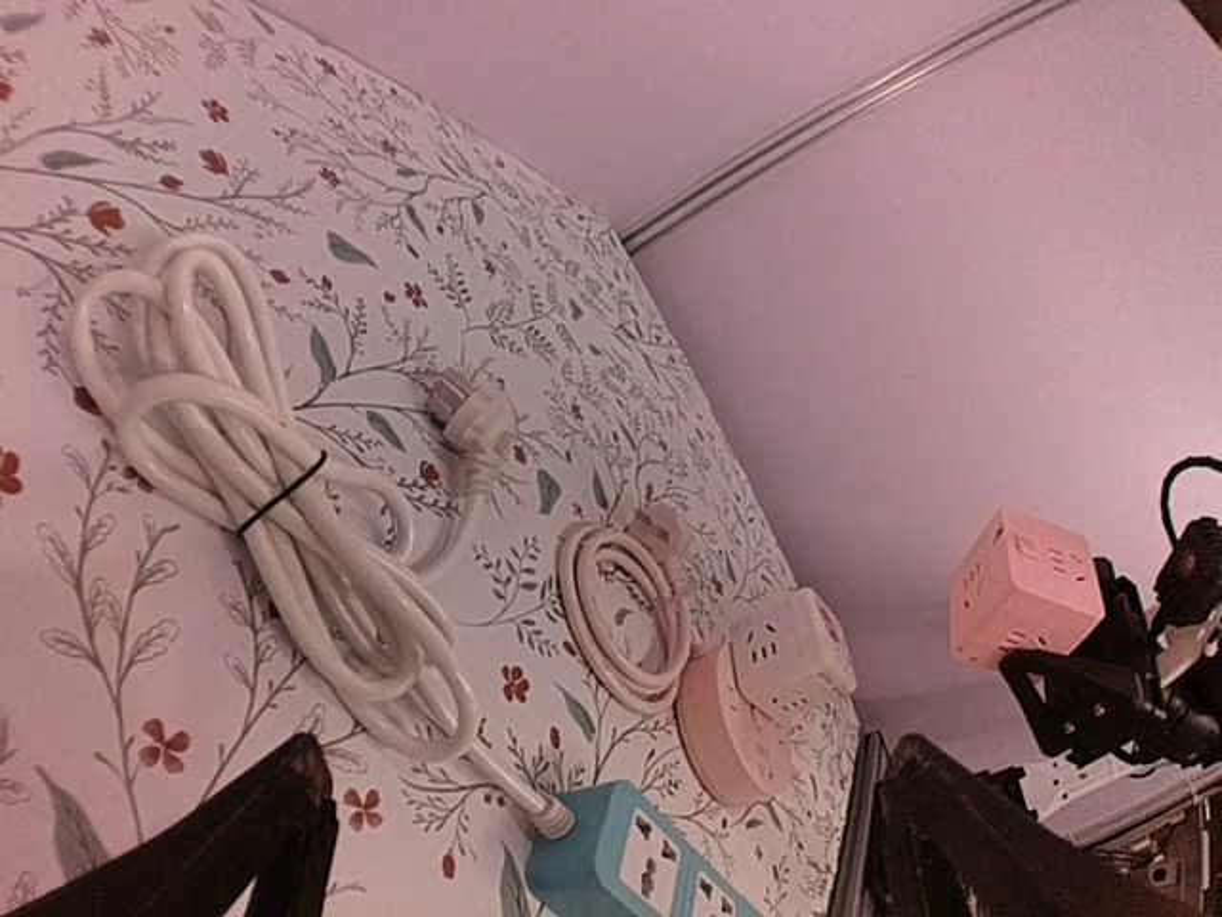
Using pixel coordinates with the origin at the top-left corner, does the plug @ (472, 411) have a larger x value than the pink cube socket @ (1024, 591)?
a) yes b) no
b
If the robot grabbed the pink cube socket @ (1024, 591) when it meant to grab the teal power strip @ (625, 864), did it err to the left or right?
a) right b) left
a
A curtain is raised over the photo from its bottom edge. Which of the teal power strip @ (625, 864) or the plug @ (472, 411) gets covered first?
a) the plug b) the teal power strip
b
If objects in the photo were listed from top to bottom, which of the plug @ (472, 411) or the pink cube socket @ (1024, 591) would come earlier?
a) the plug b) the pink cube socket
a
